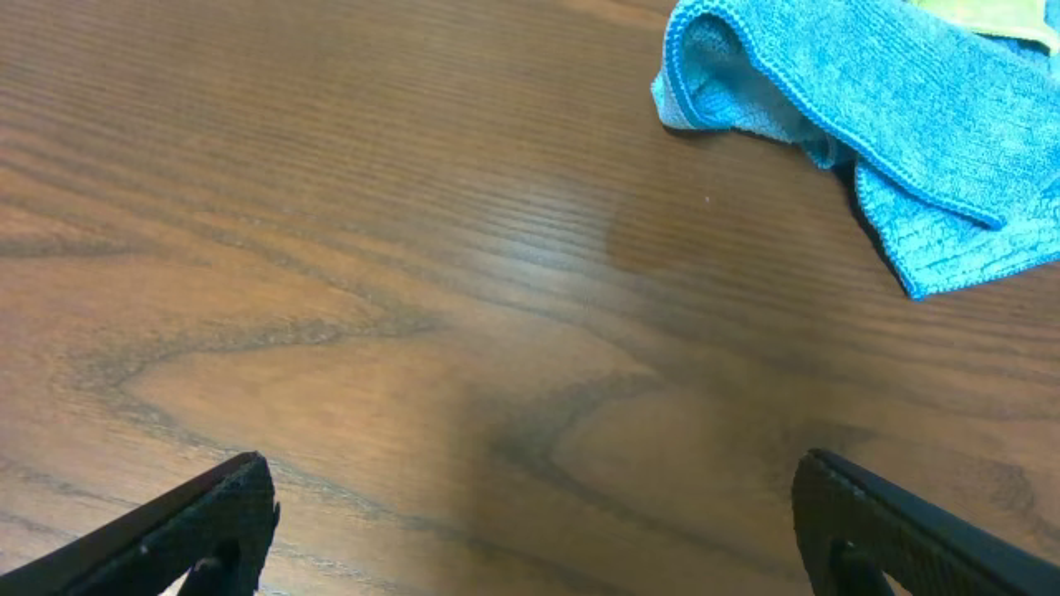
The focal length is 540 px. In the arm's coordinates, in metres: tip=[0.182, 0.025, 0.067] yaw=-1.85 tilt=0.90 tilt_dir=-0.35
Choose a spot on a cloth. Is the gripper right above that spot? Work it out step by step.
Cloth: at (855, 80)
Where the gripper would land: (499, 525)
Error right in the image ≈ 0.130 m
Error up in the image ≈ 0.158 m
Image right, in the arm's axes = (cos(yaw), sin(yaw)) = (cos(-1.85), sin(-1.85)) = (-0.276, -0.961)
Image up, in the arm's axes = (-sin(yaw), cos(yaw)) = (0.961, -0.276)
Move = error right · image right + error up · image up = 0.130 · (-0.276, -0.961) + 0.158 · (0.961, -0.276) = (0.116, -0.169) m
Goal = tip + move = (0.182, 0.025) + (0.116, -0.169) = (0.298, -0.144) m
Length of the move = √(0.116² + (-0.169)²) = 0.205 m
Lined up (within 0.02 m)? 0.205 ≥ 0.02, so no
